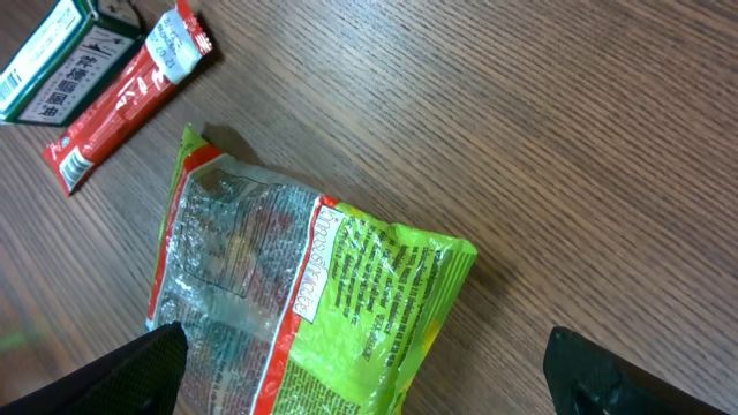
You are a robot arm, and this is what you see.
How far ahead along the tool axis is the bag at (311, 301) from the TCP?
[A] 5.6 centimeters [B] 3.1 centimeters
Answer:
A
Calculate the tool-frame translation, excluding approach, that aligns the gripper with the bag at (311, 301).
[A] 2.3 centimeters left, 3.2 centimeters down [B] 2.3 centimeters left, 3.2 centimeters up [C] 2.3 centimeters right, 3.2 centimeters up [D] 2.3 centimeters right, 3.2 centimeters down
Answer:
A
